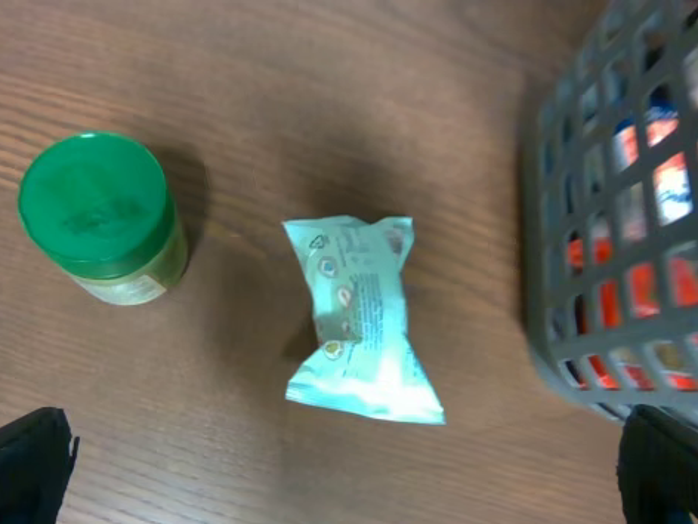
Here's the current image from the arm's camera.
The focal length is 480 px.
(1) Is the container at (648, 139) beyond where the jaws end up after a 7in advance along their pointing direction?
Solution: No.
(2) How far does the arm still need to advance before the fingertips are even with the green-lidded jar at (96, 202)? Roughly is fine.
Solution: Around 14cm.
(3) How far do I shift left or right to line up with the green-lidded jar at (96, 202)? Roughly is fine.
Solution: Left 9cm.
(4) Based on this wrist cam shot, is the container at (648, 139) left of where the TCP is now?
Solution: No.
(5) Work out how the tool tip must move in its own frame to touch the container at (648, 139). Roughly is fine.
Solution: Right 14cm / up 3cm / forward 13cm.
